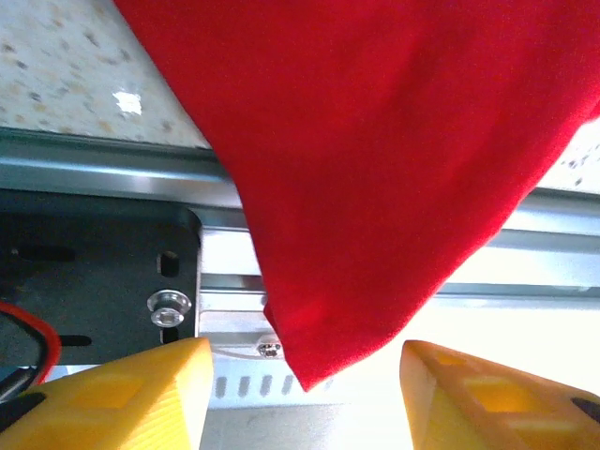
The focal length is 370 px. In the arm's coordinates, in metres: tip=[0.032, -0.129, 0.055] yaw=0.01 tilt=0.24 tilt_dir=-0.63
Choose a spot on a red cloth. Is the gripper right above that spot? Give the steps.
Red cloth: at (380, 130)
Spot straight below the gripper: (283, 256)
Error right in the picture ≈ 0.031 m
Error up in the picture ≈ 0.042 m
Picture right, in the arm's axes = (cos(yaw), sin(yaw)) = (cos(0.01), sin(0.01)) = (1.000, 0.010)
Picture up, in the arm's axes = (-sin(yaw), cos(yaw)) = (-0.010, 1.000)
Move = error right × picture right + error up × picture up = 0.031 × (1.000, 0.010) + 0.042 × (-0.010, 1.000) = (0.031, 0.042) m
Goal = tip + move = (0.032, -0.129) + (0.031, 0.042) = (0.063, -0.087) m
Length of the move = √(0.031² + 0.042²) = 0.052 m
Lined up (within 0.02 m)? 0.052 ≥ 0.02, so no
